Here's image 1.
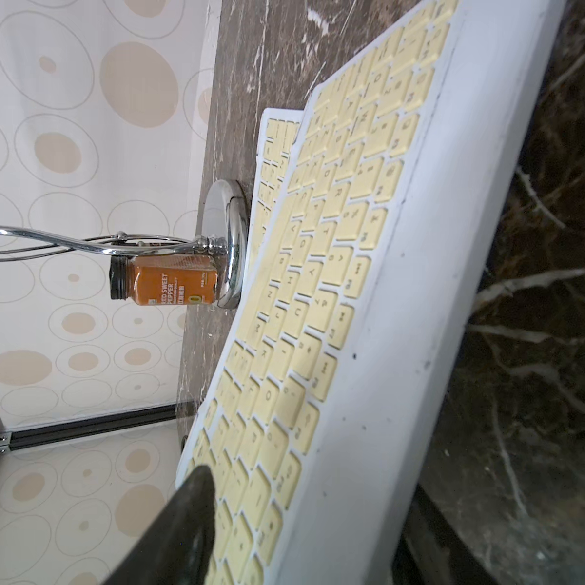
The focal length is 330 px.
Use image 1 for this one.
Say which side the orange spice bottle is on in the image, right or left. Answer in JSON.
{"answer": "left"}
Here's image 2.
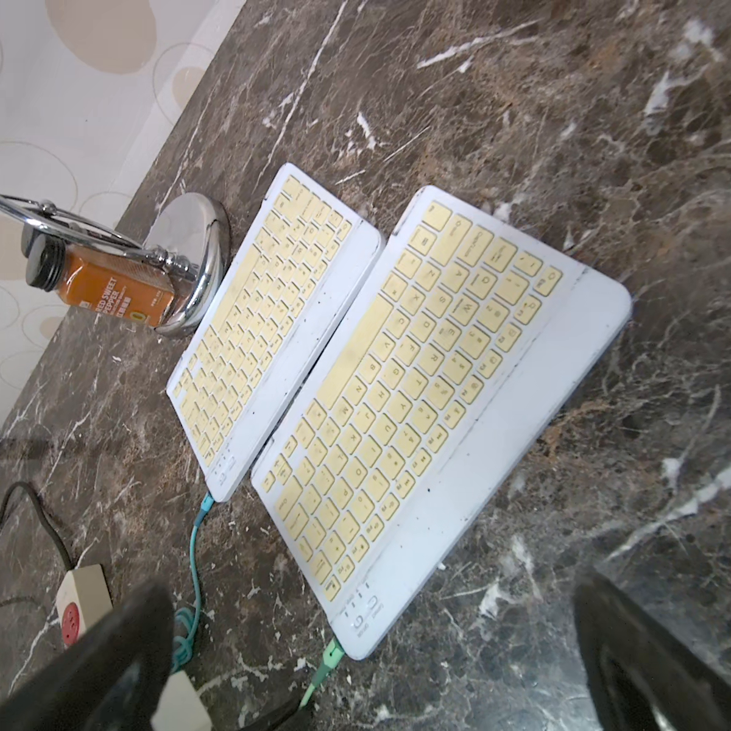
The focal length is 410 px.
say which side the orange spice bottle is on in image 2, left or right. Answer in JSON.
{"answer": "left"}
